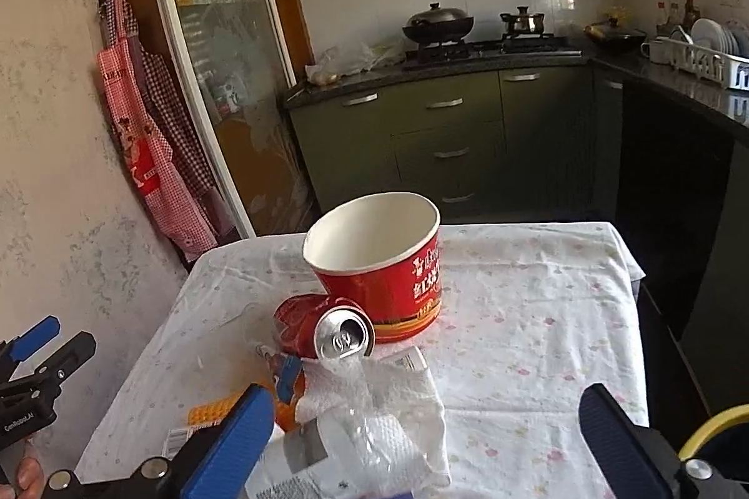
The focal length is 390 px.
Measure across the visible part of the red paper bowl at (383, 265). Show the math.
Actual span ≈ 11.7 cm
Edge pixels: (310, 267), (440, 266)
Apparent span = √((440 − 310)² + (267 − 266)²) = 130 px
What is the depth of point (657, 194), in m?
1.020
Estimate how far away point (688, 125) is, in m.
0.755
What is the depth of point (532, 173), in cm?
156.7
